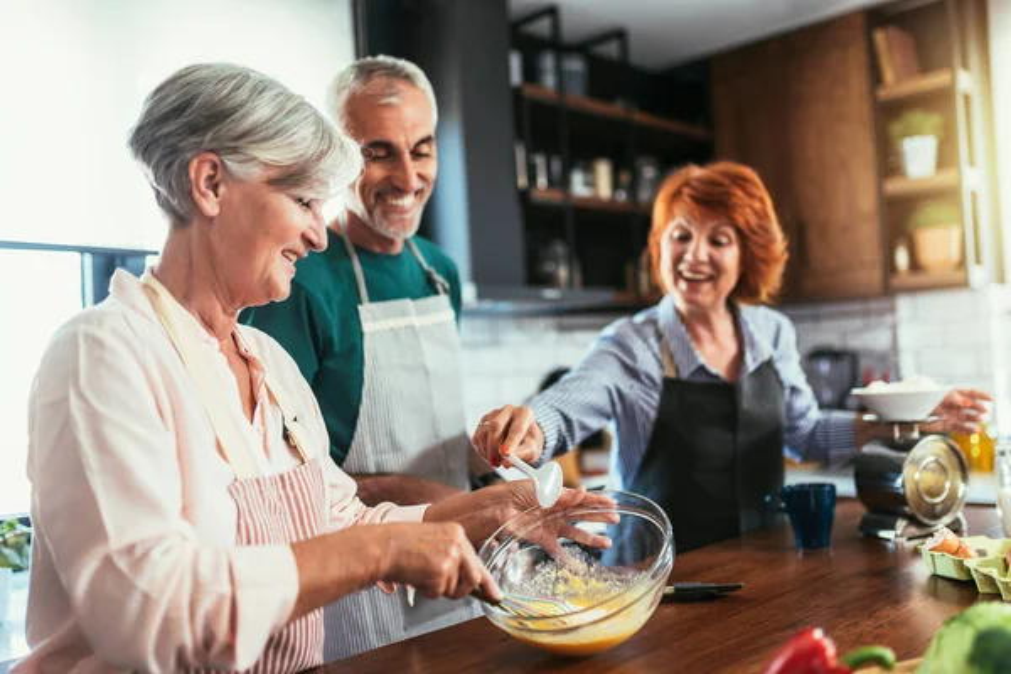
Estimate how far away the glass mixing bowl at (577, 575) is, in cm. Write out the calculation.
Opposite edges: (479, 555), (675, 555)
Real size ≈ 30.0 cm
Size in the image = 675 − 479 = 196 px
Focal length ≈ 910 px
Depth = focal length × real size ÷ size in the image = 910 × 30.0 ÷ 196 = 139.3 cm
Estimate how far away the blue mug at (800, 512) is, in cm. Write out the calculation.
Opposite edges: (765, 501), (836, 501)
Real size ≈ 13.7 cm
Size in the image = 836 − 765 = 71 px
Depth = focal length × real size ÷ size in the image = 910 × 13.7 ÷ 71 = 175.6 cm
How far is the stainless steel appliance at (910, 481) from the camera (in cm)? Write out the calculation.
Opposite edges: (908, 422), (908, 540)
Real size ≈ 24.6 cm
Size in the image = 540 − 422 = 118 px
Depth = focal length × real size ÷ size in the image = 910 × 24.6 ÷ 118 = 189.7 cm
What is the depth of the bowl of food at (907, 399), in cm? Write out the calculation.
Opposite edges: (851, 394), (951, 388)
Real size ≈ 21.1 cm
Size in the image = √((951 − 851)² + (394 − 388)²) = 100 px
Depth = focal length × real size ÷ size in the image = 910 × 21.1 ÷ 100 = 192.0 cm
